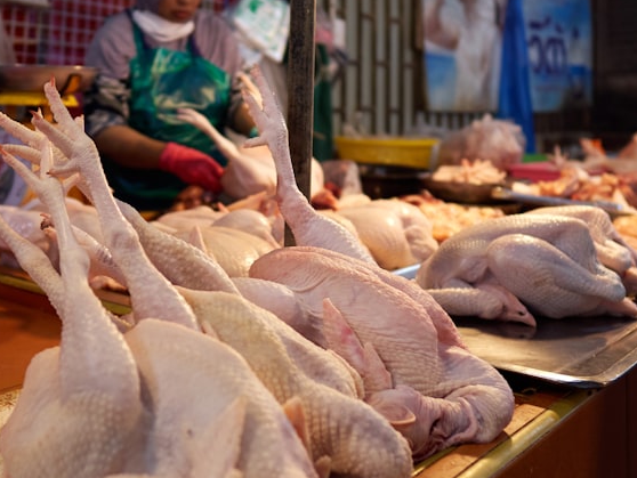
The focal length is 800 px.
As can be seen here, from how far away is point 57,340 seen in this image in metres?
1.69

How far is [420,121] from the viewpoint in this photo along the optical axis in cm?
804

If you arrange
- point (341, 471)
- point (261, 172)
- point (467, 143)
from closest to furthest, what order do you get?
point (341, 471)
point (261, 172)
point (467, 143)

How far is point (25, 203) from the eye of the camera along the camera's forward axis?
8.30 feet

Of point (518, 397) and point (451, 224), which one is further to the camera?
point (451, 224)

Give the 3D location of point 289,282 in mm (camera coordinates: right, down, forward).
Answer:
(-49, 71, 1320)

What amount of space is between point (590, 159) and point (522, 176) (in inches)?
33.9

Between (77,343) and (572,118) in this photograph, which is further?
(572,118)

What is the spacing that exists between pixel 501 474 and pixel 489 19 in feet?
25.8

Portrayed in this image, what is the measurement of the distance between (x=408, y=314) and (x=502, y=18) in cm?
795

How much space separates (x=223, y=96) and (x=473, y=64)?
462 cm

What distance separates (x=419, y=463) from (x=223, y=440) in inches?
15.3

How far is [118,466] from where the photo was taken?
85cm

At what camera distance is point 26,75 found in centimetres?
279

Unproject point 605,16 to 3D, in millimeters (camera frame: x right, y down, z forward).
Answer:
(3614, -2830, 10843)

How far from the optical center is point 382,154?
467 cm

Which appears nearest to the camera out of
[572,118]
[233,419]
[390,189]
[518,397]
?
[233,419]

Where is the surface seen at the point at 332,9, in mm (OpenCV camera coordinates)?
(103, -1858, 6619)

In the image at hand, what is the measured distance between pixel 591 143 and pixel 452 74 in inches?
117

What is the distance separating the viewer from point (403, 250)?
238 cm

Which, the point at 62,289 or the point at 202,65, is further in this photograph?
the point at 202,65

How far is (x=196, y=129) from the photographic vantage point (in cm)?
413

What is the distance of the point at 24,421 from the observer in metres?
0.94
